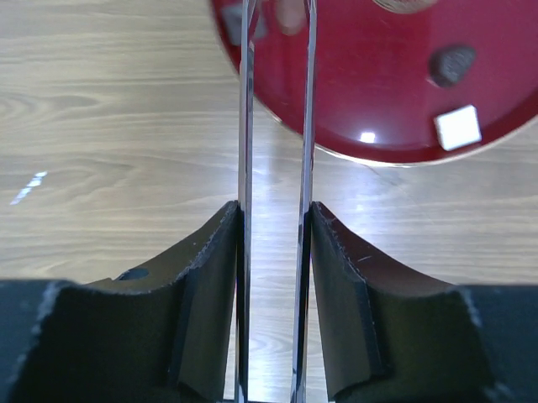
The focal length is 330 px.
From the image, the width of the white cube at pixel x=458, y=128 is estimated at 0.030 metres.
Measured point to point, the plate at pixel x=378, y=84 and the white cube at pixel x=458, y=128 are 0.070 metres apart.
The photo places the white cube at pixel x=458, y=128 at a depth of 0.252 metres.
